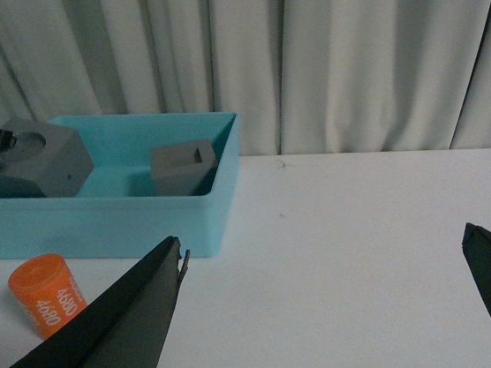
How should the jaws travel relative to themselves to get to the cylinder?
left: 22.1 centimeters, then down: 19.7 centimeters, then forward: 13.8 centimeters

